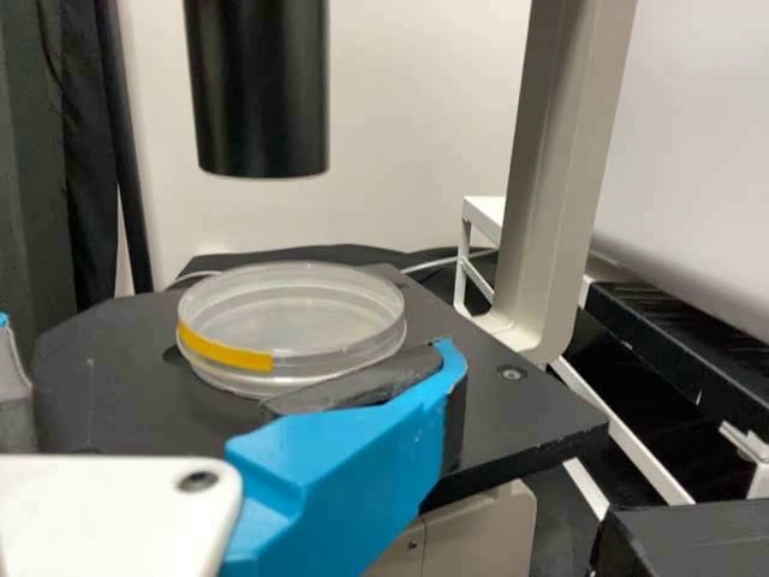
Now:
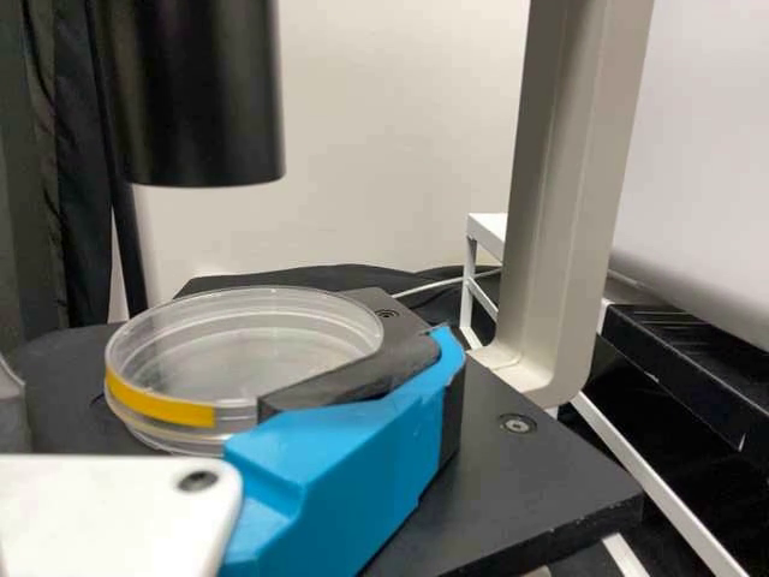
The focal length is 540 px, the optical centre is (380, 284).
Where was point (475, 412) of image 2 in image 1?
[476, 364]
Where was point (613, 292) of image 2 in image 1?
[595, 271]
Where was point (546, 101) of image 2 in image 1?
[540, 105]
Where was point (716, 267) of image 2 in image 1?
[684, 249]
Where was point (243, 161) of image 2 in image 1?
[299, 155]
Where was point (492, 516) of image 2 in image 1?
[491, 437]
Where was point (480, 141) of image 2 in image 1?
[476, 129]
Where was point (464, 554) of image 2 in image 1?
[471, 461]
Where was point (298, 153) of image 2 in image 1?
hidden
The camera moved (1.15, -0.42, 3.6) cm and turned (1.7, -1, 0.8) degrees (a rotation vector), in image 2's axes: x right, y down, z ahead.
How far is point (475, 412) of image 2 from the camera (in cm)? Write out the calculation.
Match in image 1: (476, 364)
Lens distortion: small
Corrected for the turn = (476, 364) rotated by (-1.7, 1, -0.8) degrees = (487, 379)
Disparity in y = 379 - 412 = -33 px
Pixels from centre = 379 - 284 = 95 px
Depth = (focal length · move down - pixels from centre · move ahead) / disparity = (540 · (-0.42) - 95 · 3.6) / (-33) = (-226.8 - 342) / (-33) = -568.8 / (-33) = 17.2 cm
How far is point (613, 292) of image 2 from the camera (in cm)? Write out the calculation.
Match in image 1: (595, 271)
Lens distortion: small
Corrected for the turn = (595, 271) rotated by (-1.7, 1, -0.8) degrees = (606, 284)
Disparity in y = 284 - 292 = -8 px, too small to triangulate
Depth ≈ 32.5 cm
